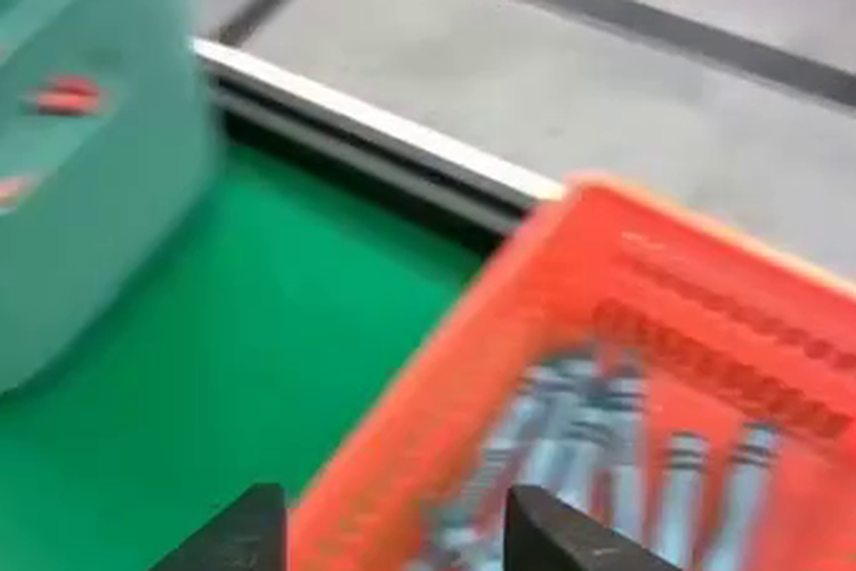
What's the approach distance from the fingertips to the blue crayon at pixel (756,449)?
~4.5 in.
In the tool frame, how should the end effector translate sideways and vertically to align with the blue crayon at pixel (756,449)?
Right by 4.3 in and down by 1.6 in.
